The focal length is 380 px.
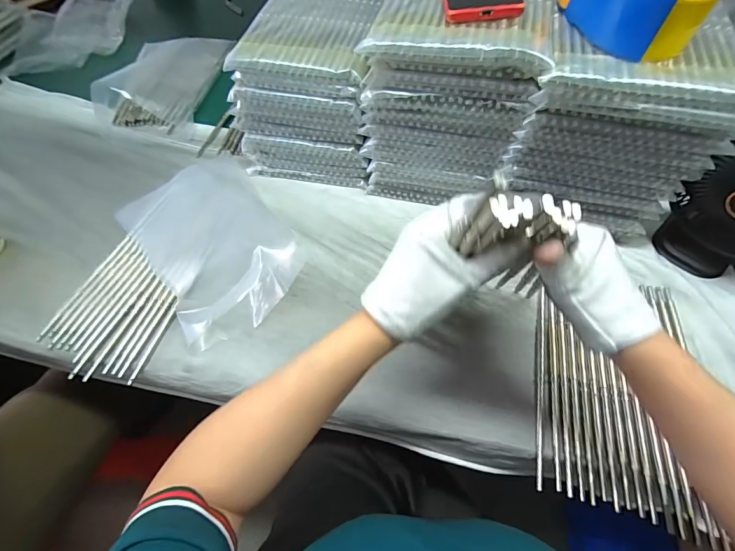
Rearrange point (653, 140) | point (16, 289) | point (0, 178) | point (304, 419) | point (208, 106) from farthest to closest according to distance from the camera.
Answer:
point (208, 106) → point (0, 178) → point (16, 289) → point (653, 140) → point (304, 419)

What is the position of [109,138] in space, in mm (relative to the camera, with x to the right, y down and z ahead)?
(-424, -226, 615)

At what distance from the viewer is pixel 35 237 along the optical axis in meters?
0.499

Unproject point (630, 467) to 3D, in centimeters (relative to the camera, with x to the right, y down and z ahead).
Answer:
(24.6, 17.9, 35.4)

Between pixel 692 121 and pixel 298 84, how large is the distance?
0.409 m

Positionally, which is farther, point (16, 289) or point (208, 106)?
point (208, 106)

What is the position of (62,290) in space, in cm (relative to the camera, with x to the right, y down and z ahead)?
(-38.2, 1.9, 47.2)

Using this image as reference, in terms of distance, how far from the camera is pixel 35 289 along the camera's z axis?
47.2 cm

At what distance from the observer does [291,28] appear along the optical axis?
48.9cm

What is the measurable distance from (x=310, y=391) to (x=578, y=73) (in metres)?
0.359

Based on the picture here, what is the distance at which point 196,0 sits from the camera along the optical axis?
3.281ft

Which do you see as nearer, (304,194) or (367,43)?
(367,43)

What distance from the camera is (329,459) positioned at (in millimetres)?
445

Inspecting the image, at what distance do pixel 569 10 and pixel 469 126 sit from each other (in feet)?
0.471

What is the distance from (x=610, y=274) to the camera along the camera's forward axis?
0.252m

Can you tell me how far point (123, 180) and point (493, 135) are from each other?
531 millimetres

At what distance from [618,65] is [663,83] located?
0.042 meters

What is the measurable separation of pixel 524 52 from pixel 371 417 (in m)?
0.386

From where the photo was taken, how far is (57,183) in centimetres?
54.4

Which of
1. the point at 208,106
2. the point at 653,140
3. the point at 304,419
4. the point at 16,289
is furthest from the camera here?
the point at 208,106

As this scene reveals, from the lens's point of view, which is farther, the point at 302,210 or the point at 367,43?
the point at 302,210

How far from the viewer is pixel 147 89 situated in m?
0.638

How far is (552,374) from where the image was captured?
1.324ft
